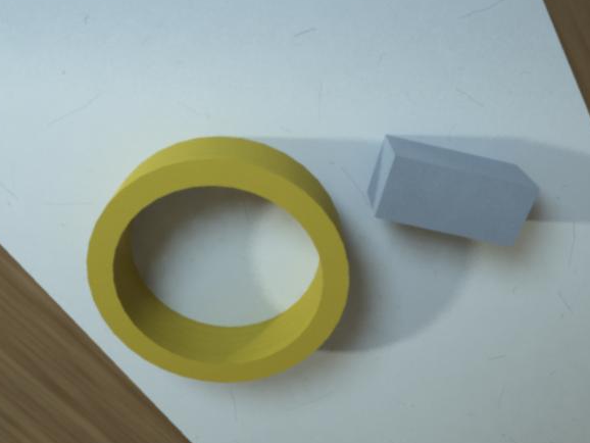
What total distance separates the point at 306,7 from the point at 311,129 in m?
0.041

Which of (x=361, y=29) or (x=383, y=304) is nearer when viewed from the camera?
(x=361, y=29)

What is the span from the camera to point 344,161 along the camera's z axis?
20.6cm

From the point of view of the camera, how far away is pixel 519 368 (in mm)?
250

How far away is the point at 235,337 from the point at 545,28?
163mm

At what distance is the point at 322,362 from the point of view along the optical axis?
24.9cm

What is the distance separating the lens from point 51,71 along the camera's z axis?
0.191m

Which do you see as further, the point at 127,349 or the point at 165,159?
the point at 127,349

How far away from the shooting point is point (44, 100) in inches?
7.72

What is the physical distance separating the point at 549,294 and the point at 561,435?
3.25 inches

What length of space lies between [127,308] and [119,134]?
2.57 inches

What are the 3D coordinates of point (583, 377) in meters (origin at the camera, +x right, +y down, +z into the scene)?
(0.129, 0.069, 0.252)

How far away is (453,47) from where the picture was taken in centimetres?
18.8

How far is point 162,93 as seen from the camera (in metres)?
0.195

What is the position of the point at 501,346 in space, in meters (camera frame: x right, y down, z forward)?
(0.090, 0.054, 0.245)

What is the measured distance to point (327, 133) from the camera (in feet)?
0.661
